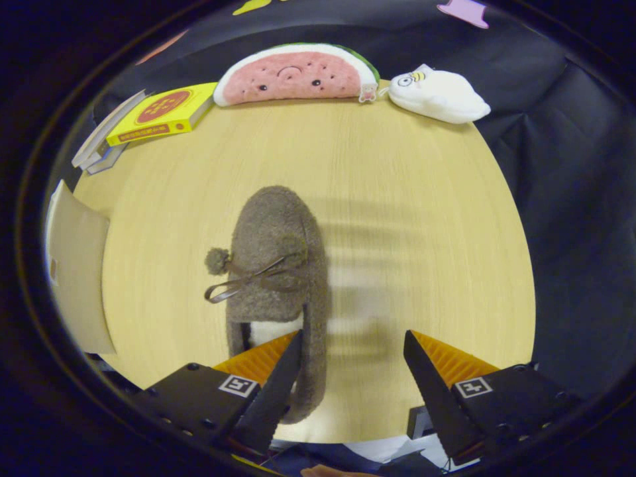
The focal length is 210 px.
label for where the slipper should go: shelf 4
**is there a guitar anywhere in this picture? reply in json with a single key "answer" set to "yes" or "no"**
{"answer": "no"}

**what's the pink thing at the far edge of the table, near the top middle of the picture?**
a watermelon slice plush

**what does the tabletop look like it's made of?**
light wood or wood laminate

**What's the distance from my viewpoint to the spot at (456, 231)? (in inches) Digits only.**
8.7

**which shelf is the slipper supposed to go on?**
the slipper should go on shelf 4.

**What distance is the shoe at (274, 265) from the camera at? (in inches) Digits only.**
6.1

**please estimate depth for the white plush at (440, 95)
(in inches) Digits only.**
9.0

